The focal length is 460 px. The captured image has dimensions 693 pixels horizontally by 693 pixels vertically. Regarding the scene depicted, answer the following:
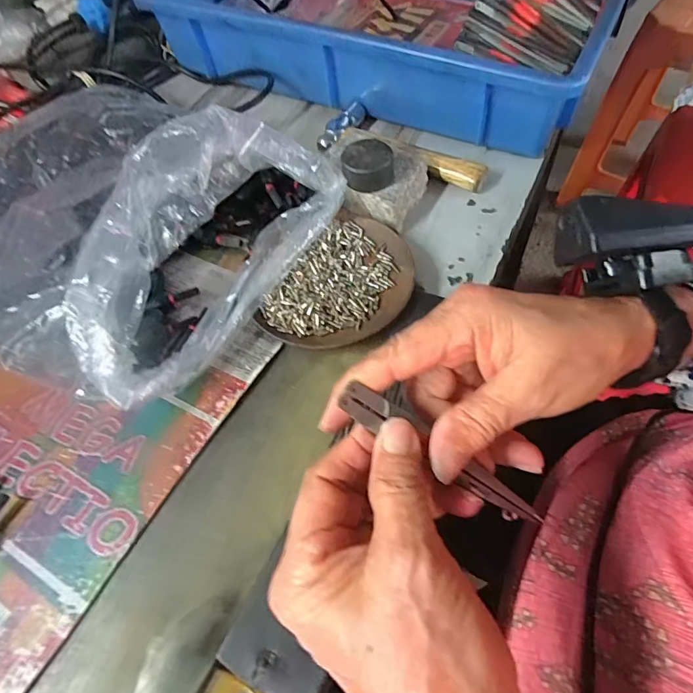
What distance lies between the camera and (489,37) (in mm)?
396

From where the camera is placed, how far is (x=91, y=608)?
0.238 m

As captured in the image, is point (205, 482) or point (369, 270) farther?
point (369, 270)

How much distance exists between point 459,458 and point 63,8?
0.620 metres

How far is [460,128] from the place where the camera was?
390 mm

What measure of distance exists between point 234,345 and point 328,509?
0.512 feet

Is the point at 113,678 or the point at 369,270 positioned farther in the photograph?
the point at 369,270

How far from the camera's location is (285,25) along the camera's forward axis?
38.5cm

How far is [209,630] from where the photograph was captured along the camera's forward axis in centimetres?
22.3

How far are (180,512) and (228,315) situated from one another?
116mm

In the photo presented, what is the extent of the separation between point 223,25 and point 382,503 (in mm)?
456

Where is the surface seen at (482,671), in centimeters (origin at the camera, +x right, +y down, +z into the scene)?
(4.2, 9.9, 14.1)

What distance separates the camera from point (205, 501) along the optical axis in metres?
0.259

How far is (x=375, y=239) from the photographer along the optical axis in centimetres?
33.1

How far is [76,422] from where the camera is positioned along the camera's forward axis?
11.57 inches

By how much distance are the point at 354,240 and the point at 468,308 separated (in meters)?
0.164

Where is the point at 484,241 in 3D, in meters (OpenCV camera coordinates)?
(0.106, -0.080, 0.337)

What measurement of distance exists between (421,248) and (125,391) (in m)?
0.218

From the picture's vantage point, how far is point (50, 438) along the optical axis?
29.1 centimetres

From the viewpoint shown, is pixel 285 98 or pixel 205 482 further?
pixel 285 98

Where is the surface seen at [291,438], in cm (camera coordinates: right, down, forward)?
(-3.1, 5.2, 27.0)

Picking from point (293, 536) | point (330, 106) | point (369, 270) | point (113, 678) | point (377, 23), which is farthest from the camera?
point (377, 23)

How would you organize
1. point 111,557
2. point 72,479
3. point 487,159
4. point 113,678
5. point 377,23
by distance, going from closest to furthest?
point 113,678
point 111,557
point 72,479
point 487,159
point 377,23
